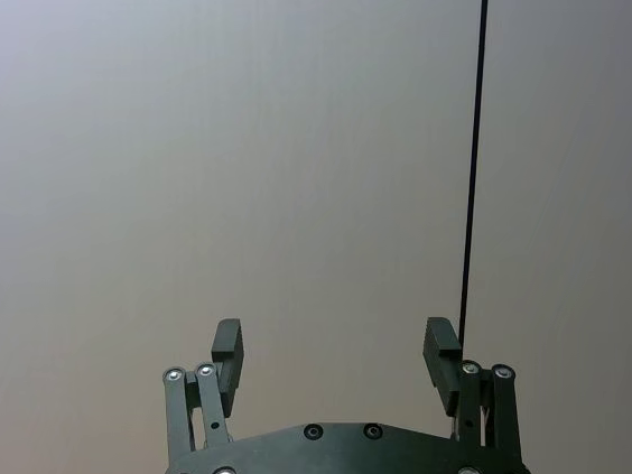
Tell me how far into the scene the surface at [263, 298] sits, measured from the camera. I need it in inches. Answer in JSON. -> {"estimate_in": 13.0}
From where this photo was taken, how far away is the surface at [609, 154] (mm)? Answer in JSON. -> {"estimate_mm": 302}
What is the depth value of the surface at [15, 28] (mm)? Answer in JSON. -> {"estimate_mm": 316}
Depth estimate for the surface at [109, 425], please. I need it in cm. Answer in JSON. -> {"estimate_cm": 35.2}
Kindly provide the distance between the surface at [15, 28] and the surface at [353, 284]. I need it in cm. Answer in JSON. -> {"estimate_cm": 31.0}
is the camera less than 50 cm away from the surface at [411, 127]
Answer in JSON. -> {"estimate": true}
